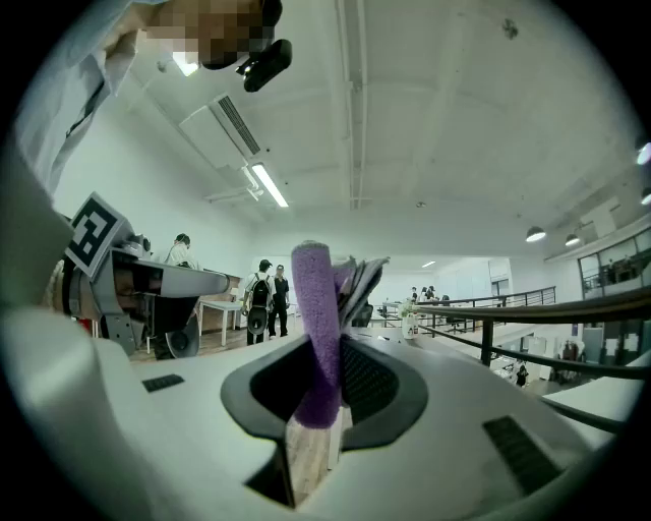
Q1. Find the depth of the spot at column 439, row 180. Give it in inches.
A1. 111.5 inches.

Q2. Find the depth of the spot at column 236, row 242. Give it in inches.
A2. 144.8 inches.

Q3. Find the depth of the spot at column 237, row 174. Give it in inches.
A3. 105.7 inches.

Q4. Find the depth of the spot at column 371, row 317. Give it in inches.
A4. 98.4 inches.

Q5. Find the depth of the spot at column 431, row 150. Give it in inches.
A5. 84.3 inches.

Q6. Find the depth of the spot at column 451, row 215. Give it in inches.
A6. 136.0 inches.

